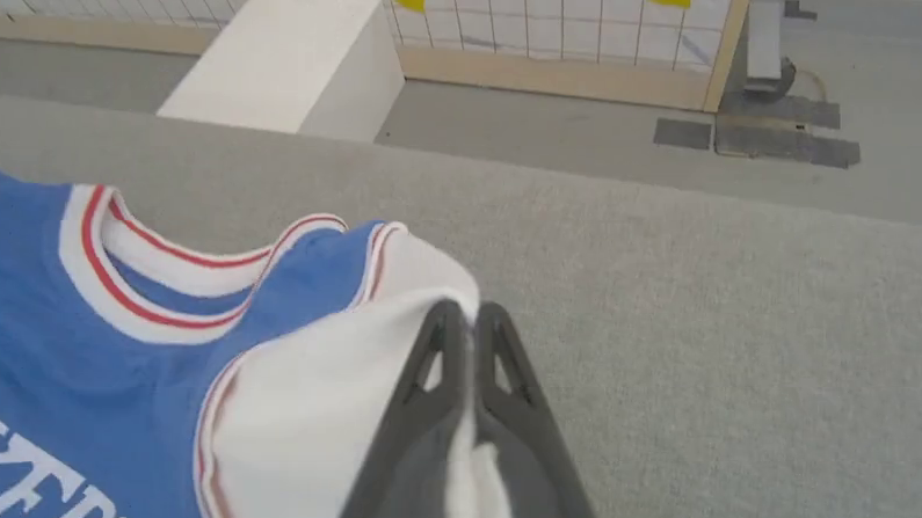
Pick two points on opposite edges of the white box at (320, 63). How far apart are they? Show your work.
Real size ≈ 28.6 cm
Endpoints: (206, 50), (402, 73)
Size in pixels = √((402 − 206)² + (73 − 50)²) = 197 px
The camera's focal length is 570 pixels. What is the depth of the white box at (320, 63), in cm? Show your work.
Distance = focal length × real size ÷ size in pixels = 570 × 28.6 ÷ 197 = 82.8 cm
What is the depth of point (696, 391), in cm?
23.4
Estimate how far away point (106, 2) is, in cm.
101.8
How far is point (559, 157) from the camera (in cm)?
79.3
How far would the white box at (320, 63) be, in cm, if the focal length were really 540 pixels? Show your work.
Distance = focal length × real size ÷ size in pixels = 540 × 28.6 ÷ 197 = 78.4 cm
